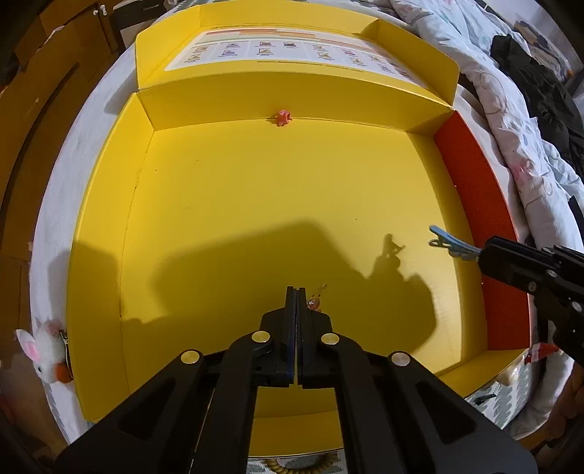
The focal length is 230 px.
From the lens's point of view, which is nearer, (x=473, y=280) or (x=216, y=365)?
(x=216, y=365)

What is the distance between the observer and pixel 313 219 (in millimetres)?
161

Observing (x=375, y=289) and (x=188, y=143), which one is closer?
(x=375, y=289)

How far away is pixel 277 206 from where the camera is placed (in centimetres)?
16.3

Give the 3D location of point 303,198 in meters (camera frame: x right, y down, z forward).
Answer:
(0.007, -0.030, 0.167)

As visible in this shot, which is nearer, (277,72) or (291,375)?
(291,375)

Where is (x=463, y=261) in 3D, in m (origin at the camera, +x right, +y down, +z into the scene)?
(0.157, 0.022, 0.164)

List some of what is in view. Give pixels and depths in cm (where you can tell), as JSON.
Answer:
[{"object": "white bunny hair clip", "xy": [46, 352]}, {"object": "big yellow box", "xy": [256, 204], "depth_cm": 16.2}]

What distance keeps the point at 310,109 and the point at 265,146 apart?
5.9 cm

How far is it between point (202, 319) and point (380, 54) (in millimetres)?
367

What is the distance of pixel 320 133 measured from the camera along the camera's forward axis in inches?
7.56

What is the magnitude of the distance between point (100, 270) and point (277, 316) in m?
0.125

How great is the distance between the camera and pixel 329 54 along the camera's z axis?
179mm

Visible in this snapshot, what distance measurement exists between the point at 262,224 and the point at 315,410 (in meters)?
0.136

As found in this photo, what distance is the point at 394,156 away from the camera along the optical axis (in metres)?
0.194

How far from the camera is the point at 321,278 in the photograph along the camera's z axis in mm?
147

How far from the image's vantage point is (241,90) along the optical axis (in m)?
0.160

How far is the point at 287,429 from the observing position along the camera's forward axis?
96mm
